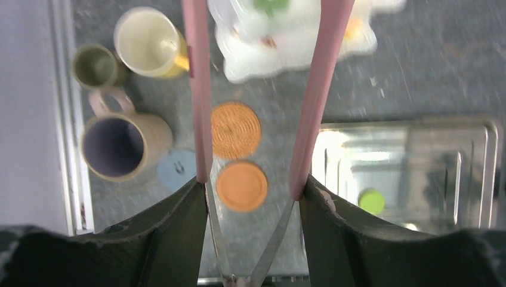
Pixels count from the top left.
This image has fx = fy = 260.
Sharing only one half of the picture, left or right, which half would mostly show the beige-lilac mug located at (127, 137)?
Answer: Left
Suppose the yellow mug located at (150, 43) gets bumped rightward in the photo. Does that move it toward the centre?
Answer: Yes
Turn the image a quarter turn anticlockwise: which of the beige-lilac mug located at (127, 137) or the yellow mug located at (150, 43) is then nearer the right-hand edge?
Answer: The beige-lilac mug
